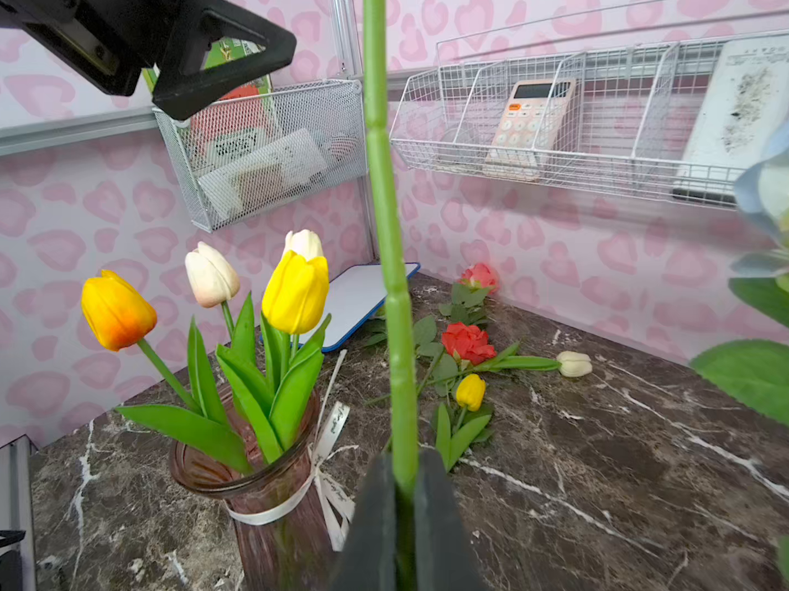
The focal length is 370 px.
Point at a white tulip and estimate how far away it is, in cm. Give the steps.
Position in the image: (212, 275)
Edge pixels: (189, 252), (227, 299)
Size in the image = √((227 - 189)² + (299 - 252)²) = 60 px
Physical size ≈ 4.2 cm
Distance from the camera = focal length · physical size / size in the image = 370 · 4.2 / 60 = 25.9 cm
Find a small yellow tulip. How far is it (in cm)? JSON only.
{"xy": [473, 385], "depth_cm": 49.9}
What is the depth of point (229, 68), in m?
0.190
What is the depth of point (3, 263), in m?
0.519
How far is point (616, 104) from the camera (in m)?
0.506
